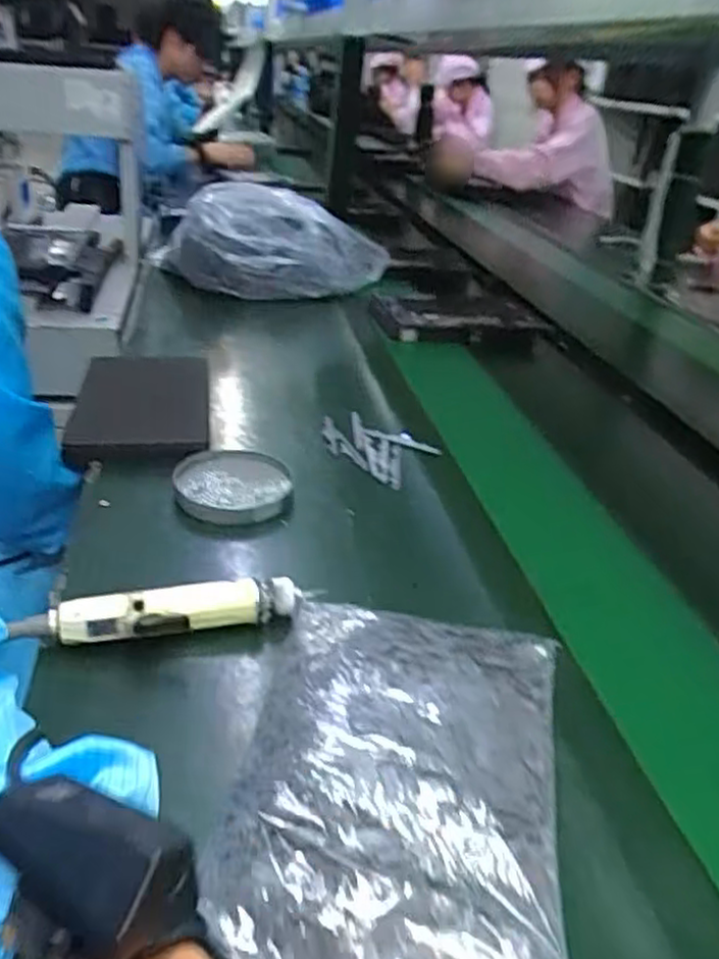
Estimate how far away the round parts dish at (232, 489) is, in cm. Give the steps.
Edges: (172, 486), (293, 486)
True size across the line of sight ≈ 12.1 cm
Size in pixels = 293 - 172 = 121 px
Focal length ≈ 730 px
Depth = focal length × true size / size in pixels = 730 × 12.1 / 121 = 73.0 cm
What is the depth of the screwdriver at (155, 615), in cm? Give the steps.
Edges: (7, 630), (303, 595)
True size across the line of sight ≈ 22.1 cm
Size in pixels = √((303 - 7)² + (630 - 595)²) = 298 px
Depth = focal length × true size / size in pixels = 730 × 22.1 / 298 = 54.1 cm
